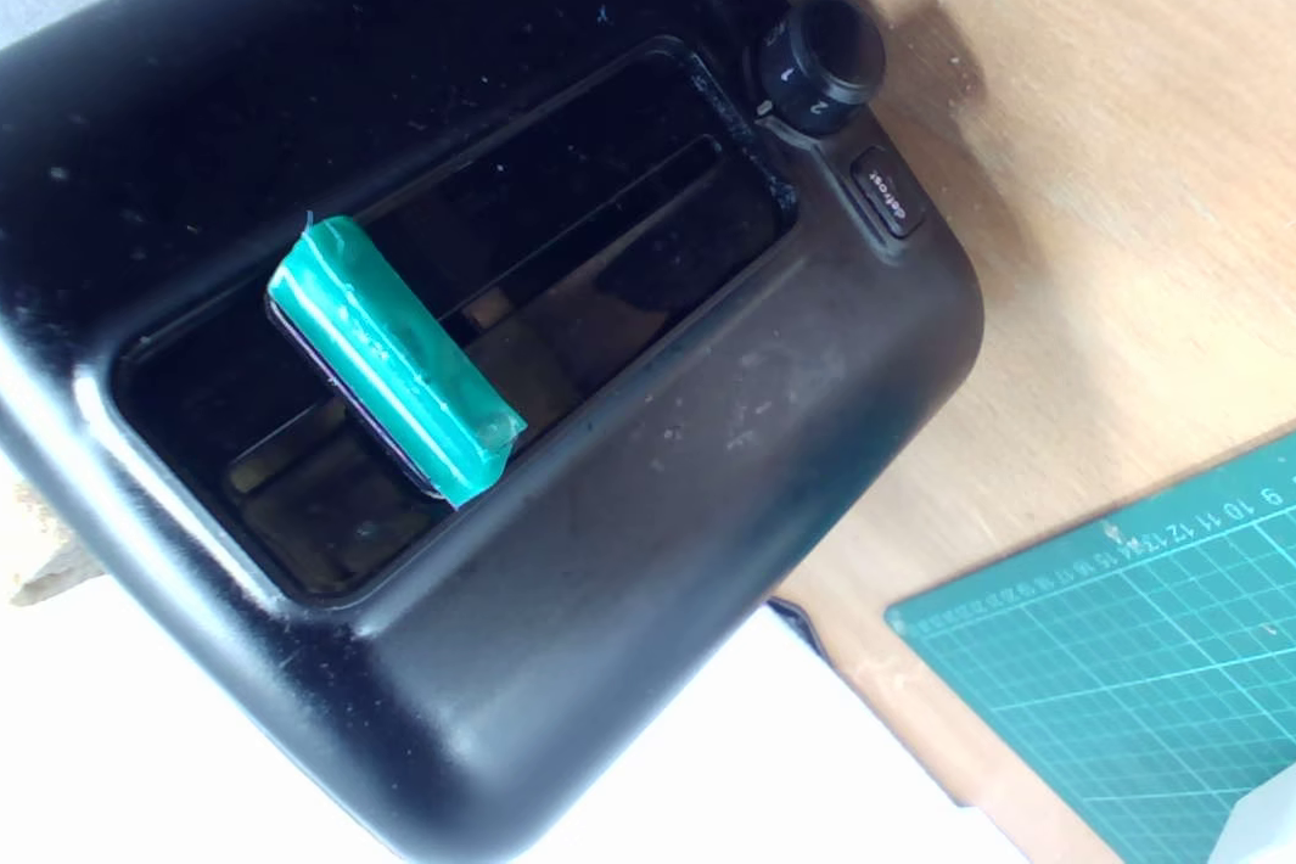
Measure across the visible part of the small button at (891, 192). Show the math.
True span ≈ 2.2 cm
Edge pixels: (864, 154), (917, 227)
Span in pixels = √((917 - 864)² + (227 - 154)²) = 90 px
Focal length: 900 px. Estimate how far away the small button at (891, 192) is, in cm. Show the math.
Depth = focal length × true span / span in pixels = 900 × 2.2 / 90 = 22.0 cm
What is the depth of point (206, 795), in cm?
44.6
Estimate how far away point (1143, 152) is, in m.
0.204
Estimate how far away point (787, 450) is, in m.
0.206
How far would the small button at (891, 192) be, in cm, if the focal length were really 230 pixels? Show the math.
Depth = focal length × true span / span in pixels = 230 × 2.2 / 90 = 5.6 cm
